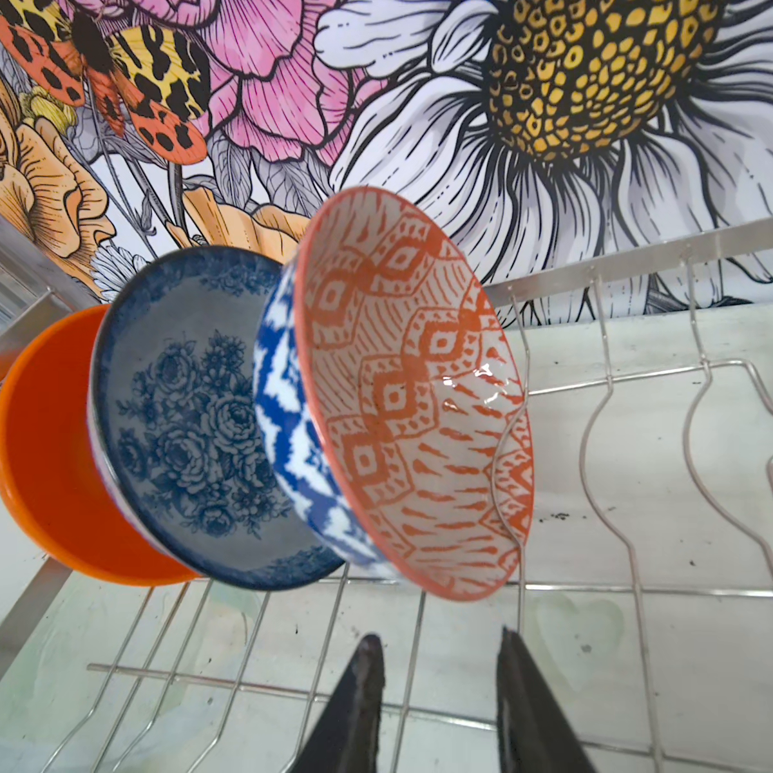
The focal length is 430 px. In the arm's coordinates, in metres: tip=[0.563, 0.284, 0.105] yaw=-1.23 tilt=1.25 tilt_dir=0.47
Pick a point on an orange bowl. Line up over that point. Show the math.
Orange bowl: at (53, 489)
Going straight down, the gripper lands at: (530, 731)
Error right in the image ≈ -0.127 m
Error up in the image ≈ 0.056 m
Image right, in the arm's axes = (cos(yaw), sin(yaw)) = (cos(-1.23), sin(-1.23)) = (0.334, -0.942)
Image up, in the arm's axes = (-sin(yaw), cos(yaw)) = (0.942, 0.334)
Move = error right · image right + error up · image up = -0.127 · (0.334, -0.942) + 0.056 · (0.942, 0.334) = (0.010, 0.138) m
New position = tip + move = (0.563, 0.284) + (0.010, 0.138) = (0.573, 0.422) m
Length of the move = √(0.010² + 0.138²) = 0.138 m
Lined up to begin with (within 0.02 m)? 0.138 ≥ 0.02, so no
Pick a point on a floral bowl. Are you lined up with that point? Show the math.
Floral bowl: at (388, 388)
Going straight down, the gripper lands at: (530, 731)
Error right in the image ≈ -0.016 m
Error up in the image ≈ 0.083 m
Image right, in the arm's axes = (cos(yaw), sin(yaw)) = (cos(-1.23), sin(-1.23)) = (0.334, -0.942)
Image up, in the arm's axes = (-sin(yaw), cos(yaw)) = (0.942, 0.334)
Move = error right · image right + error up · image up = -0.016 · (0.334, -0.942) + 0.083 · (0.942, 0.334) = (0.073, 0.043) m
New position = tip + move = (0.563, 0.284) + (0.073, 0.043) = (0.636, 0.327) m
Length of the move = √(0.073² + 0.043²) = 0.085 m
Lined up (within 0.02 m)? 0.085 ≥ 0.02, so no
